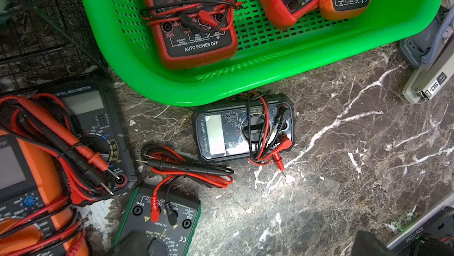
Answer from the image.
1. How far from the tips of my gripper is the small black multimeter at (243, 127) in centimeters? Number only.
16.1
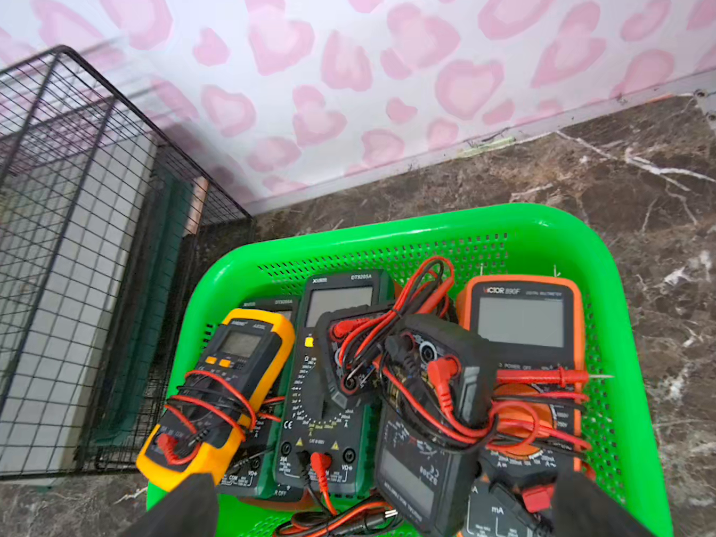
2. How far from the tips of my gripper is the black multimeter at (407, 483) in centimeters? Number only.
14.2
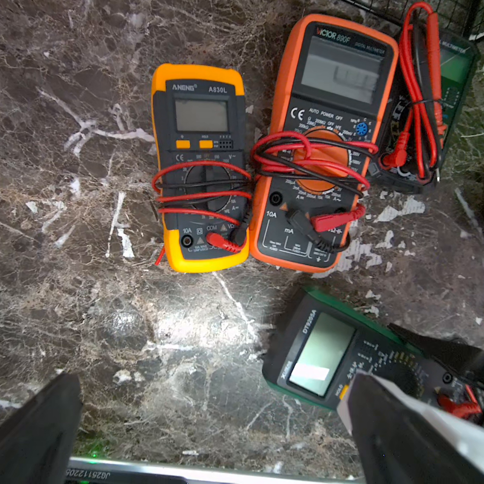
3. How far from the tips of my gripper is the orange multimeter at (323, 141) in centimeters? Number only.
17.0
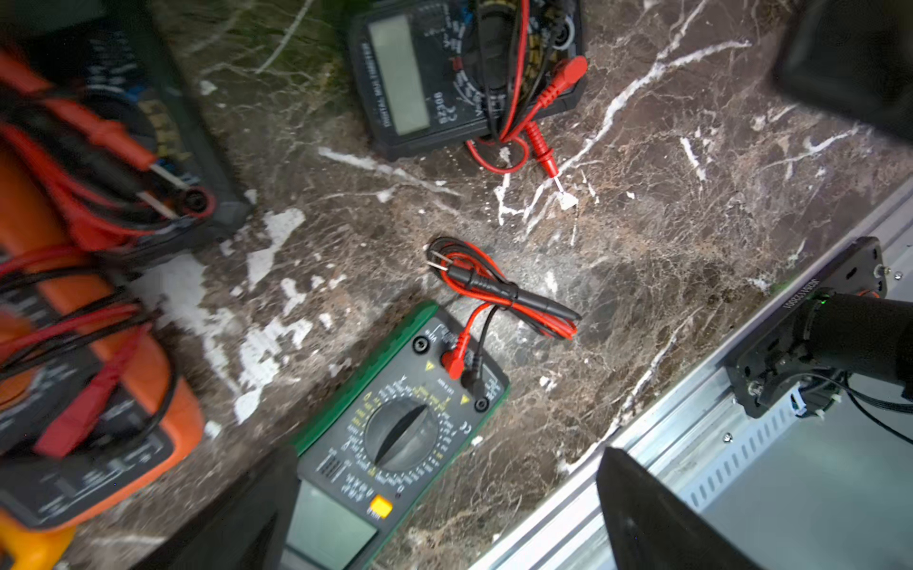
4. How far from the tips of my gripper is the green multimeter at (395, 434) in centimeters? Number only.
10.0
